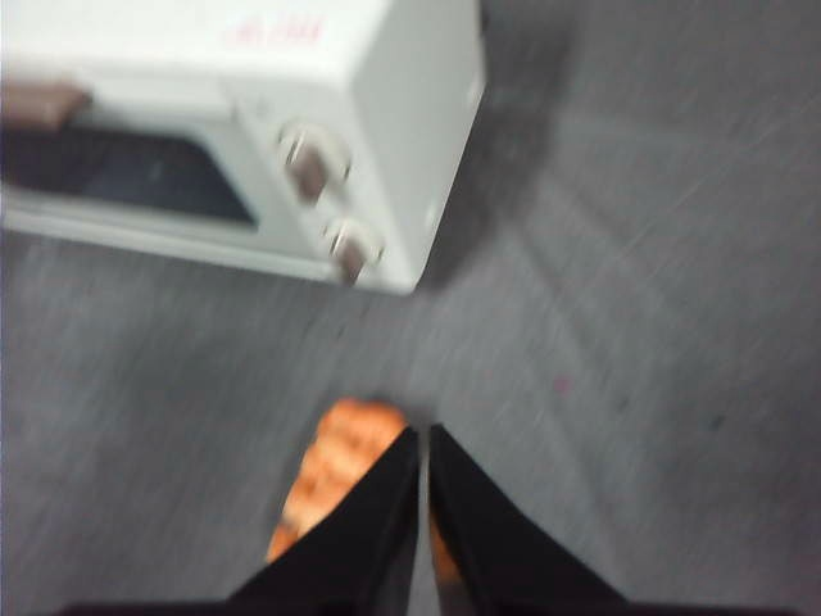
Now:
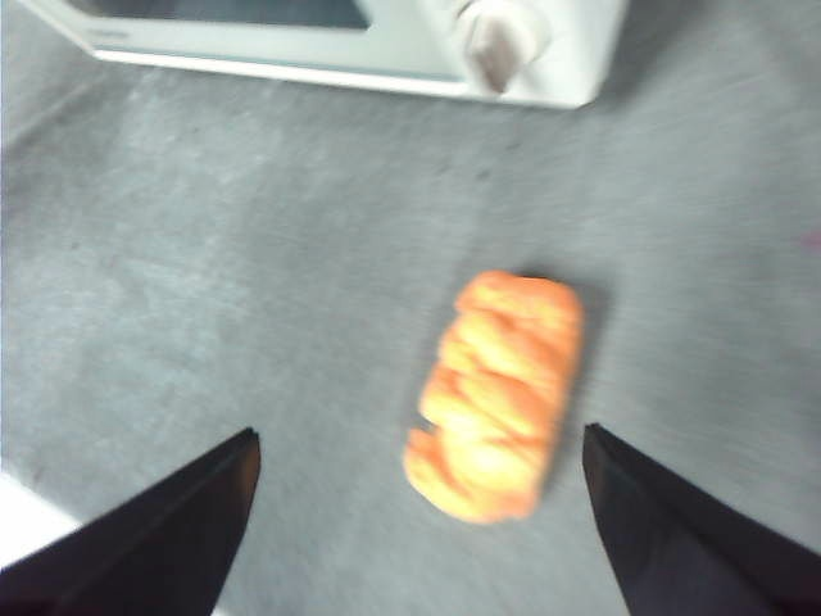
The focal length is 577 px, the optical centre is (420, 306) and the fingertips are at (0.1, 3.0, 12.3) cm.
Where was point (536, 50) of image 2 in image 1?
[376, 255]
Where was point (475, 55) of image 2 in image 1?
[336, 258]
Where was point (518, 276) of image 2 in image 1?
[365, 402]
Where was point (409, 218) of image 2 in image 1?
[280, 364]
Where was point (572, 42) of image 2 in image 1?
[400, 252]
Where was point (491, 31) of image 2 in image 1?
[347, 245]
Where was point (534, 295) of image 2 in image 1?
[376, 416]
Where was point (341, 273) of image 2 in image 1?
[218, 407]
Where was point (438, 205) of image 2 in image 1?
[304, 355]
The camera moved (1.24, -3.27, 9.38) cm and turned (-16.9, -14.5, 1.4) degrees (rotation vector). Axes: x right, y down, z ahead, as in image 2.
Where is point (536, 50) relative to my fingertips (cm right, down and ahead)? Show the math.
Same point in image 1: (376, 255)
Lens distortion: small, but there's too little parallax to triangulate reliably
Estimated depth ≈ 23.4 cm
Right of the camera = (x - centre x) * depth / focal length = (536 - 420) * 23.4 / 577 = 4.7 cm
Down from the camera = (y - centre y) * depth / focal length = (50 - 306) * 23.4 / 577 = -10.4 cm
From the fingertips = (right, down, depth) - fingertips = (4.7, -10.4, 23.4) - (0.1, 3.0, 12.3) = (4.6, -13.4, 11.1) cm
Is that point where the fingertips would close? no
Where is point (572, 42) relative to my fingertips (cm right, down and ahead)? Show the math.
Same point in image 1: (400, 252)
Lens distortion: small
With the camera's turn undone = (400, 252) rotated by (16.9, 14.5, -1.4) degrees = (550, 64)
Disparity in x = 550 - 572 = -22 px
Pixels from centre = 550 - 420 = 130 px
Depth = (focal length * move right - pixels from centre * move ahead) / disparity = (577 * 1.24 - 130 * 9.38) / (-22) = (715.48 - 1219.4) / (-22) = -503.92 / (-22) = 22.9 cm
Right of the camera = (x - centre x) * depth / focal length = (572 - 420) * 22.9 / 577 = 6.0 cm
Down from the camera = (y - centre y) * depth / focal length = (42 - 306) * 22.9 / 577 = -10.5 cm
From the fingertips = (right, down, depth) - fingertips = (6.0, -10.5, 22.9) - (0.1, 3.0, 12.3) = (5.9, -13.5, 10.6) cm
Is that point where the fingertips would close? no
